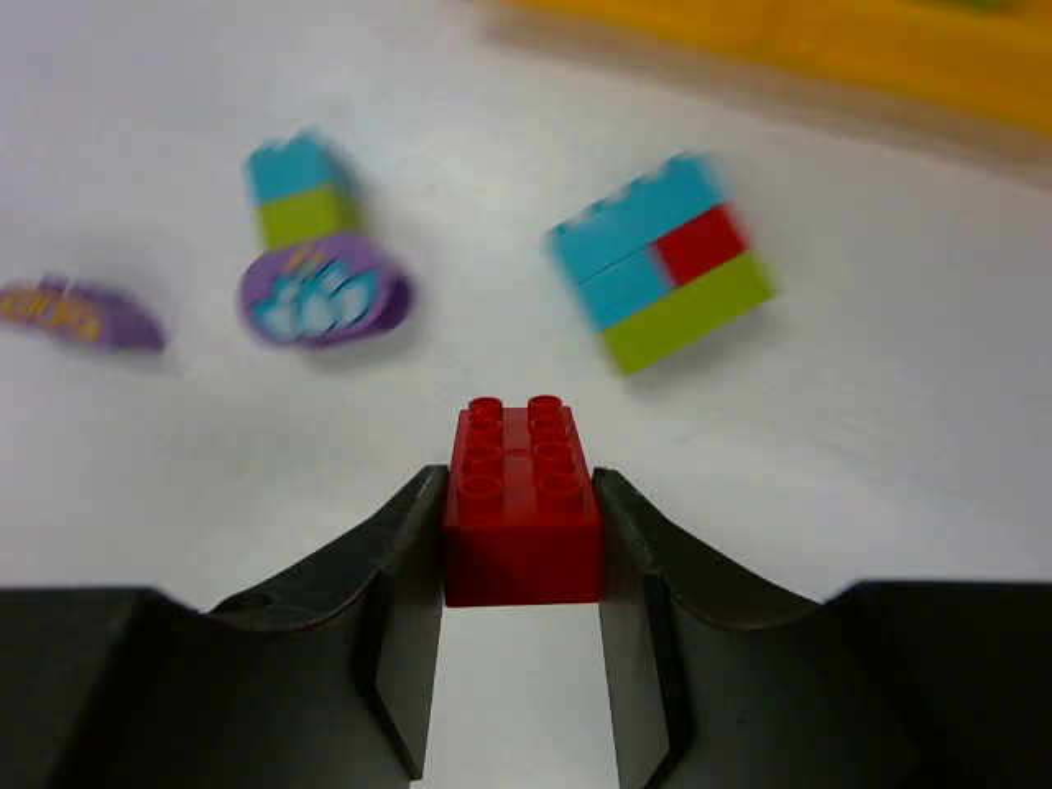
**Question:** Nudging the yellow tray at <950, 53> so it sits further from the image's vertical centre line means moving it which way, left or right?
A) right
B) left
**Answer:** A

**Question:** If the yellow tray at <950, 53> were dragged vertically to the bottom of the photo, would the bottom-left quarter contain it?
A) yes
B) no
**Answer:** B

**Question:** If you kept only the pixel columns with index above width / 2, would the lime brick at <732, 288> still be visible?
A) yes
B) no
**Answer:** A

